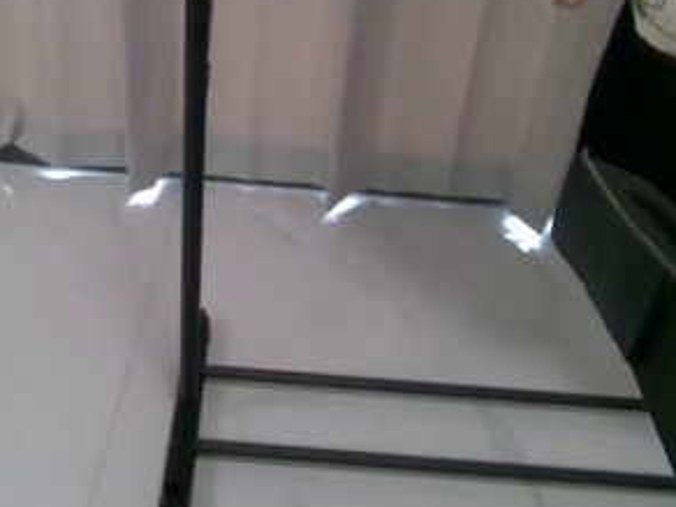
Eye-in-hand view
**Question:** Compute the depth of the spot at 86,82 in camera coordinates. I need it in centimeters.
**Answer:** 145.2 cm

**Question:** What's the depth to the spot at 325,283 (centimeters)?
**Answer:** 136.4 cm

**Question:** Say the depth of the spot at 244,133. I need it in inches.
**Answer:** 60.6 in

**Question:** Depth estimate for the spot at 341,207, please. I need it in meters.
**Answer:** 1.564 m

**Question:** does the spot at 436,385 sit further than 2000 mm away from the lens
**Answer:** No

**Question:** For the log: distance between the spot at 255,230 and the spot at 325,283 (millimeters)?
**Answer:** 195 mm

